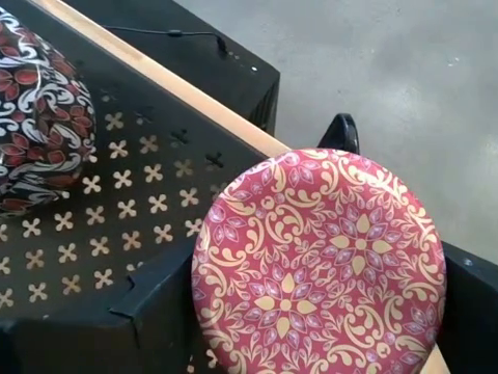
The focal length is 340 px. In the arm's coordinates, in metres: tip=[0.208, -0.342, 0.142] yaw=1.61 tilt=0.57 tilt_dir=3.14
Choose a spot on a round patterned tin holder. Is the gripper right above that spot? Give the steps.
Round patterned tin holder: at (320, 264)
Spot straight below the gripper: (316, 244)
Gap right in the picture: about -0.002 m
Gap up in the picture: about -0.007 m
Picture right, in the arm's axes = (cos(yaw), sin(yaw)) = (cos(1.61), sin(1.61)) = (-0.039, 0.999)
Picture up, in the arm's axes = (-sin(yaw), cos(yaw)) = (-0.999, -0.039)
Move = gap right * picture right + gap up * picture up = -0.002 * (-0.039, 0.999) + (-0.007) * (-0.999, -0.039) = (0.007, -0.002) m
Target = tip + move = (0.208, -0.342) + (0.007, -0.002) = (0.215, -0.344) m
Distance to move = sqrt(0.007^2 + (-0.002)^2) = 0.007 m
Lined up (within 0.02 m)? 0.007 < 0.02, so yes
